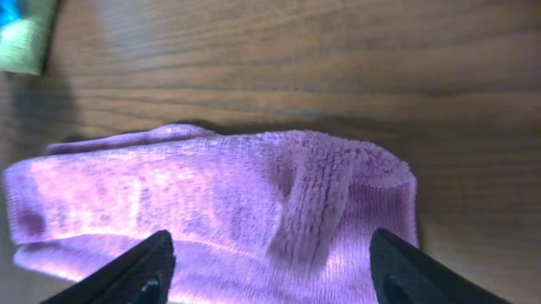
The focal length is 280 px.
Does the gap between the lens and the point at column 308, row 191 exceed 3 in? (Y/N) Y
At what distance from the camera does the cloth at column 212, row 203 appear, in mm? 166
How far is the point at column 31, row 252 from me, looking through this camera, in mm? 237
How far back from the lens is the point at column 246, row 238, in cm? 15.6
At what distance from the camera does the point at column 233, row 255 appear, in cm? 16.3
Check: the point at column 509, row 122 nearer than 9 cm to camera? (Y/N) N
